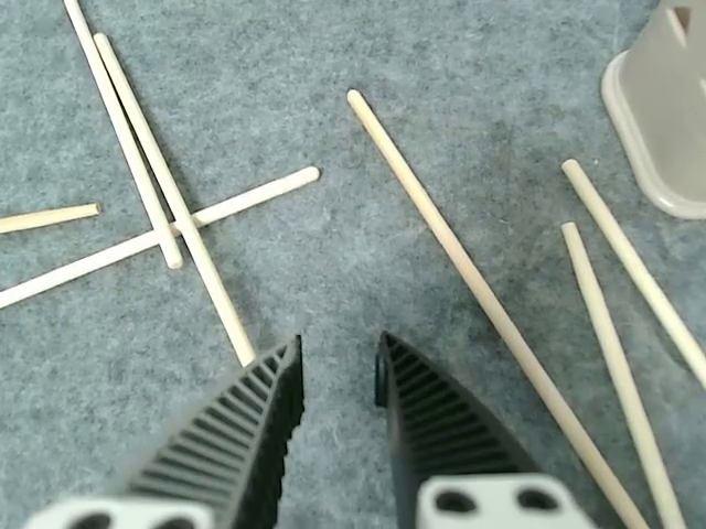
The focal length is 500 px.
Relative to the camera, is pixel (50, 165) farther off than the long chopstick seen at (474, 287)? (Y/N)
Y
Which is farther out, pixel (193, 82) or pixel (659, 376)?
Pixel (193, 82)
Let me know the depth of pixel (67, 369).
178 mm
